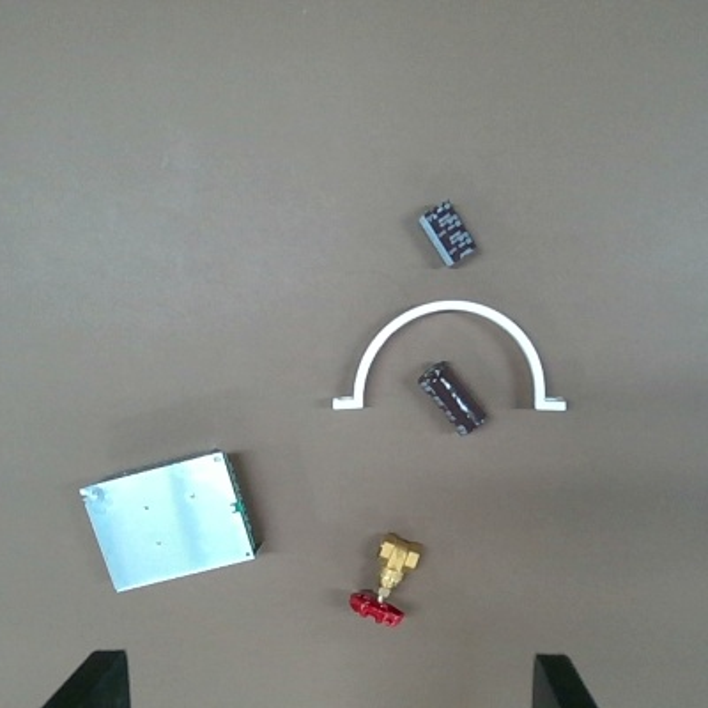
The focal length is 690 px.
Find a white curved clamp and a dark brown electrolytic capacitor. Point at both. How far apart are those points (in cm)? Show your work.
White curved clamp: pixel (354, 402), depth ≈ 58.6 cm
Dark brown electrolytic capacitor: pixel (441, 381), depth ≈ 58.2 cm
Gap across the image ≈ 7.6 cm
Depth gap = 58.6 − 58.2 = 0.4 cm
Distance = √(gap across the image² + depth gap²) = √(7.6² + 0.4²) = 7.6 cm
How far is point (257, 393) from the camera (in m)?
0.61
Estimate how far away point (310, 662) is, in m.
0.66
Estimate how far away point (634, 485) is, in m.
0.62
